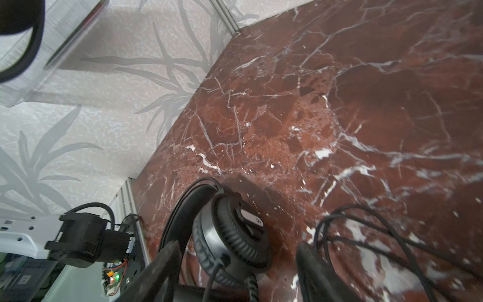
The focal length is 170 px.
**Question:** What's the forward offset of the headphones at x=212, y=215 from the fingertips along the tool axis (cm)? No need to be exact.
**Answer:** 7 centimetres

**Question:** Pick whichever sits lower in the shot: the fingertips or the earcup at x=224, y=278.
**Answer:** the earcup at x=224, y=278

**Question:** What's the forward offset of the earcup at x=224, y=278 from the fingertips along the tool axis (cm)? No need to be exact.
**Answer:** 3 centimetres

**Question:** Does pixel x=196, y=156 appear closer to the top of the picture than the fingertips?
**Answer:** yes

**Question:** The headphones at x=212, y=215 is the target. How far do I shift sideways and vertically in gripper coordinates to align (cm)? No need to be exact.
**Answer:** left: 2 centimetres; down: 5 centimetres

